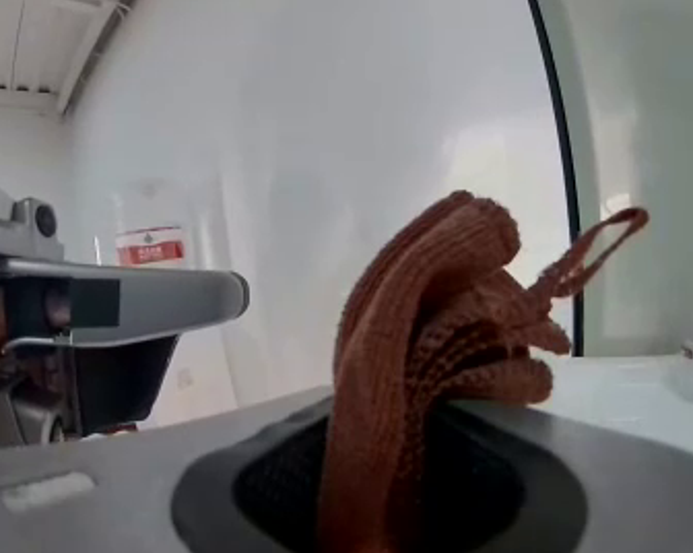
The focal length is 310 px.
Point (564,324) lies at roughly 47.1 centimetres from the camera.
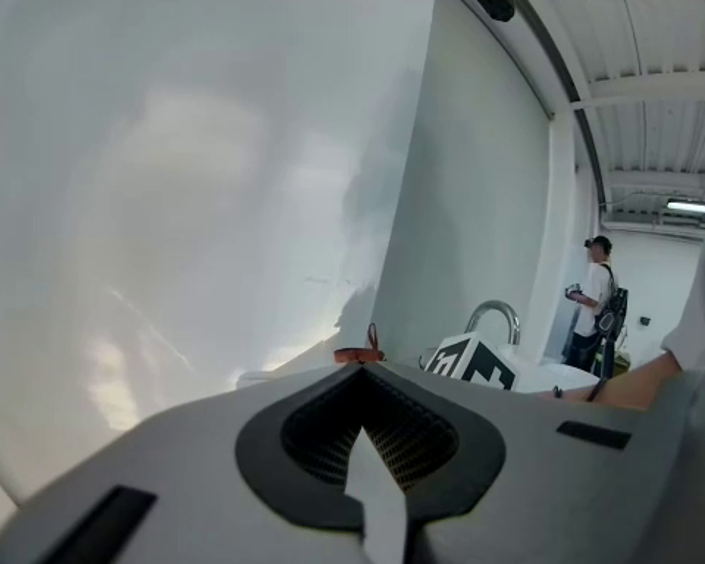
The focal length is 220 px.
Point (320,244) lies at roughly 37.1 centimetres from the camera.
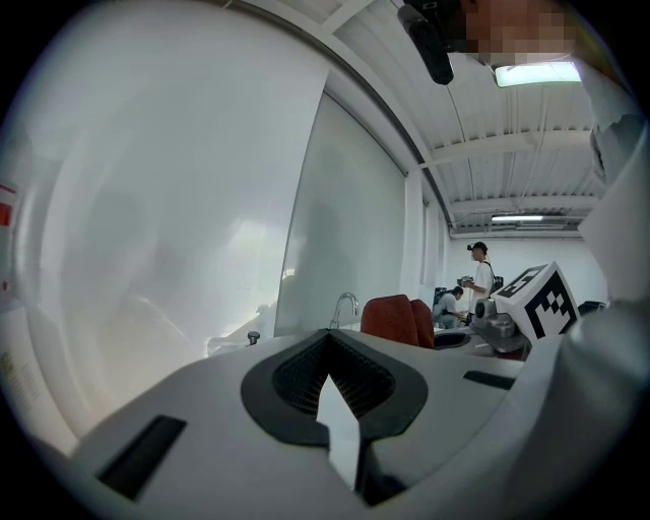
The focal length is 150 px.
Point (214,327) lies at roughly 42.3 centimetres from the camera.
